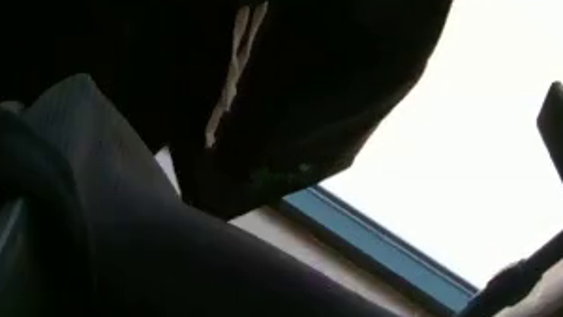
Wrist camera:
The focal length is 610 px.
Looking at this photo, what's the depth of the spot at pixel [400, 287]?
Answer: approximately 147.4 cm
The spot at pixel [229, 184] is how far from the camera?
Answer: approximately 80.8 cm
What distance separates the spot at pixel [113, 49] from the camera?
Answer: approximately 54.6 cm
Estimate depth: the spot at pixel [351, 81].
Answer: approximately 74.8 cm
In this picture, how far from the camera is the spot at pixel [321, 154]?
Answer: approximately 83.5 cm
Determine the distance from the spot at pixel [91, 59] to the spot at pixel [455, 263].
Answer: approximately 115.1 cm
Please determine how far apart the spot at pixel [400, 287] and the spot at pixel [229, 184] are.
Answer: approximately 80.4 cm
